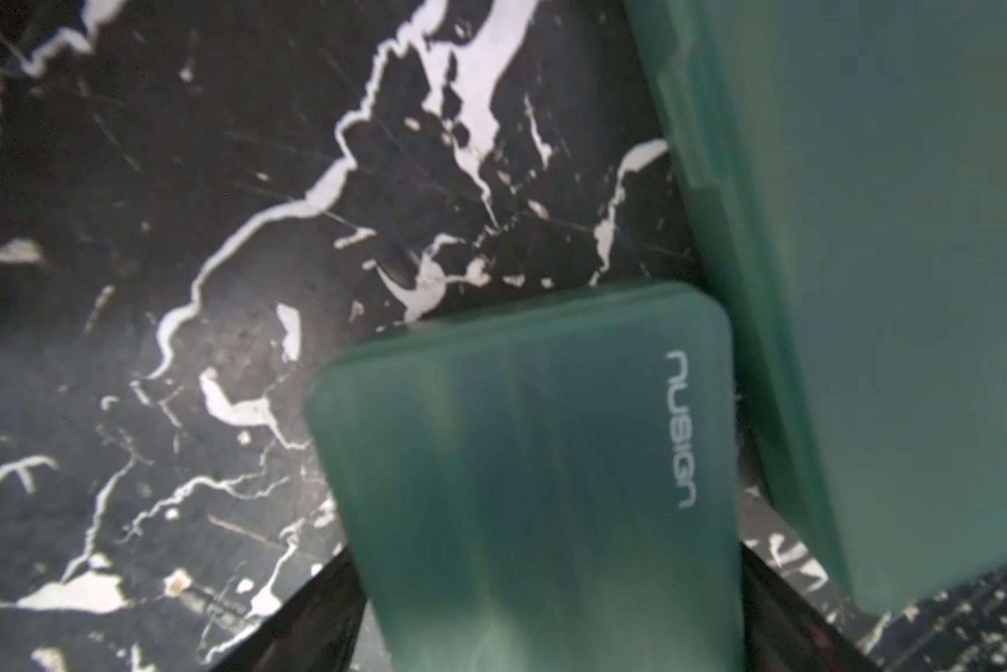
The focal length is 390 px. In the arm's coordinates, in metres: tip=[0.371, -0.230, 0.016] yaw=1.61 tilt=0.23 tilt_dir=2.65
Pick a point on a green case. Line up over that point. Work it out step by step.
Green case: pixel (895, 142)
Where the gripper would land: (545, 549)
Offset right in the image ≈ 0.048 m
Offset up in the image ≈ 0.085 m
Image right, in the arm's axes = (cos(yaw), sin(yaw)) = (cos(1.61), sin(1.61)) = (-0.039, 0.999)
Image up, in the arm's axes = (-sin(yaw), cos(yaw)) = (-0.999, -0.039)
Move = offset right × image right + offset up × image up = 0.048 × (-0.039, 0.999) + 0.085 × (-0.999, -0.039) = (-0.087, 0.045) m
New position = tip + move = (0.371, -0.230) + (-0.087, 0.045) = (0.284, -0.185) m
Length of the move = √((-0.087)² + 0.045²) = 0.098 m
Lined up before moving (within 0.02 m)? 0.098 ≥ 0.02, so no
